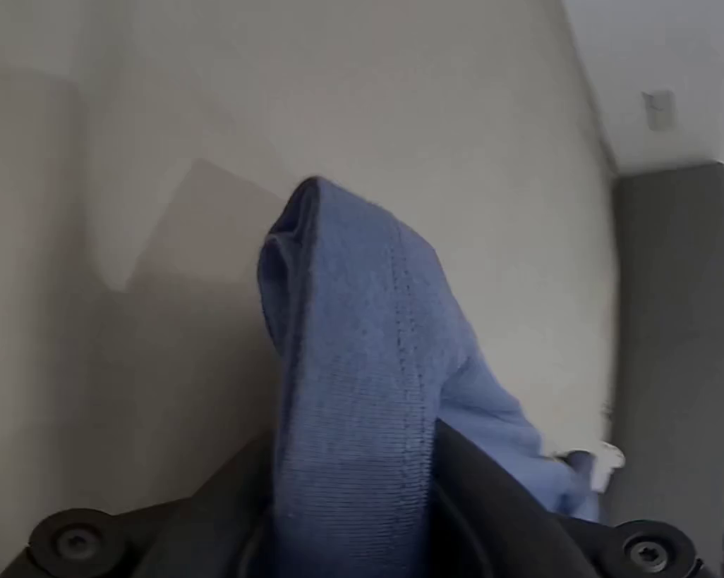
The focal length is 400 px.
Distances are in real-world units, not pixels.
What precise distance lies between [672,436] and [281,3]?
3.908ft

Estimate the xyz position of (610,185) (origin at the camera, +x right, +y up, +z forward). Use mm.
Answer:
(957, 359, 1309)

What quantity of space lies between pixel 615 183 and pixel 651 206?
196mm

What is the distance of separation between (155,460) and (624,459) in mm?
1130

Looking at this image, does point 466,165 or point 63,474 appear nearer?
point 63,474

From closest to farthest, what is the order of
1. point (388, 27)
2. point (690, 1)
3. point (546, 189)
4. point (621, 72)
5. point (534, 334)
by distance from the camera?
point (388, 27) → point (534, 334) → point (546, 189) → point (690, 1) → point (621, 72)

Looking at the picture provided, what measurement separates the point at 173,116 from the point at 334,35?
0.086m

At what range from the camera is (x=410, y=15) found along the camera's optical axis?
0.627 feet

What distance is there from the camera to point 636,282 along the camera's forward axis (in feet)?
3.562

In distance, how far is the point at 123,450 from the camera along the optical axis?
0.095m

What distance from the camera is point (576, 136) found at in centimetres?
68.8

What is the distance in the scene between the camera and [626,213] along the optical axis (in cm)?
123.9

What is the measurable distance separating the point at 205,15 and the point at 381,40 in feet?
0.331

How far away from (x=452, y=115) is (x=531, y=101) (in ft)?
0.813

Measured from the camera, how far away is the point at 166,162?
0.099 metres

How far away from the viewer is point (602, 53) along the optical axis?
1002mm

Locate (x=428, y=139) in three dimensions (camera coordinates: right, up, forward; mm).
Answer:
(37, 81, 207)

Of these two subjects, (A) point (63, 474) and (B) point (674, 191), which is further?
(B) point (674, 191)

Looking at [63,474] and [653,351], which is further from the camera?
[653,351]

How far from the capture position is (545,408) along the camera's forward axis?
0.415 metres

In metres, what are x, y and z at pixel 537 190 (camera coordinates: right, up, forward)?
(0.186, 0.098, 0.388)

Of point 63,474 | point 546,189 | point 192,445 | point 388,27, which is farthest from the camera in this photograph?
point 546,189

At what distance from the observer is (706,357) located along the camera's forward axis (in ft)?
2.738
